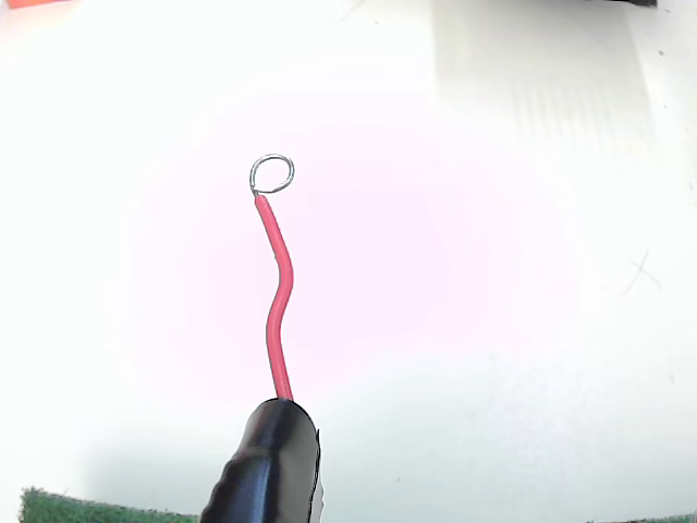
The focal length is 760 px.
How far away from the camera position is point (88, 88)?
256mm

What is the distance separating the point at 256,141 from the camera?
0.785ft

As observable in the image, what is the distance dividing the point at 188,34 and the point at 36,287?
111mm

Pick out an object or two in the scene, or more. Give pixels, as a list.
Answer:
- sleeve (266,469)
- ring terminal (272,172)
- wire (277,304)

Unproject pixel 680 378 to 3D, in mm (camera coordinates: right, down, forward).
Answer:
(90, 33, 197)

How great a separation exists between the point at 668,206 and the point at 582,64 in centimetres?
6.2

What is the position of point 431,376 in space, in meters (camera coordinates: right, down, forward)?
(0.017, 0.030, 0.203)

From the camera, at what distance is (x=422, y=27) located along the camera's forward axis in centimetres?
25.8

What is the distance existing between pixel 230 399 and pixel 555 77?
15.1 centimetres

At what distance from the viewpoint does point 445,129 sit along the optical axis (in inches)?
9.35

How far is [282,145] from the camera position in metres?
0.238

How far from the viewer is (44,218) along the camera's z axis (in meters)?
0.232

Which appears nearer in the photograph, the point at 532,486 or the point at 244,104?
the point at 532,486

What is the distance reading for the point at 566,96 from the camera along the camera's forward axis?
0.242 meters

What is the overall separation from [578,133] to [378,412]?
0.367 feet

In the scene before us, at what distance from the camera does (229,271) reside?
0.220m
